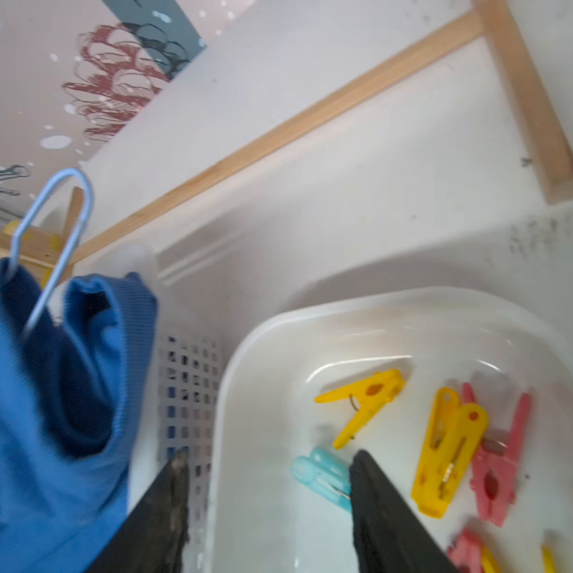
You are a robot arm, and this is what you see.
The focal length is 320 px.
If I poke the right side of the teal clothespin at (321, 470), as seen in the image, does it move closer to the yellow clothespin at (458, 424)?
no
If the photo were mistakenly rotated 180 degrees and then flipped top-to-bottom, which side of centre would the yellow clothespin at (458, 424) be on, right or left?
left
